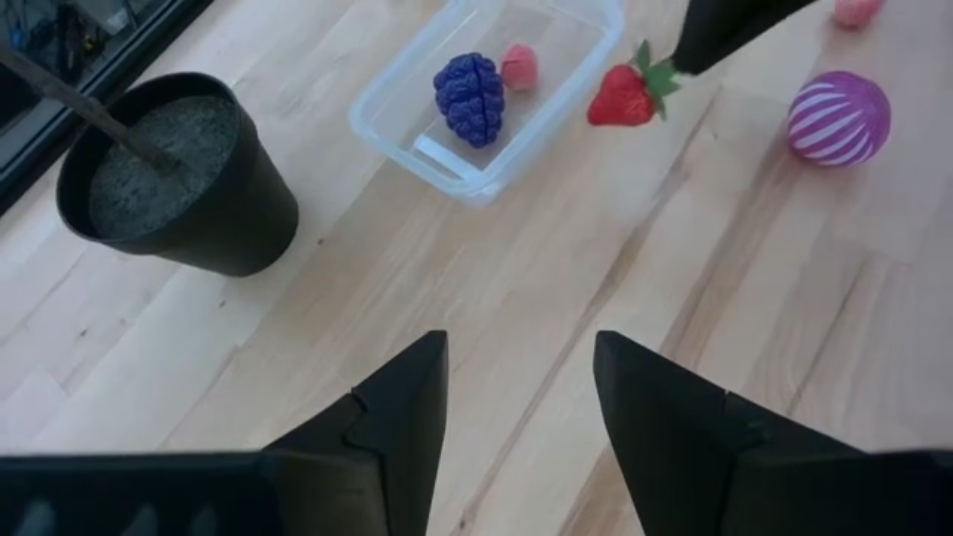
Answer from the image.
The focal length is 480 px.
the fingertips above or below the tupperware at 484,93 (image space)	below
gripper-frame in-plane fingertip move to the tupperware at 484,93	left 8 mm; up 58 mm
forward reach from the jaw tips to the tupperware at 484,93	246 mm
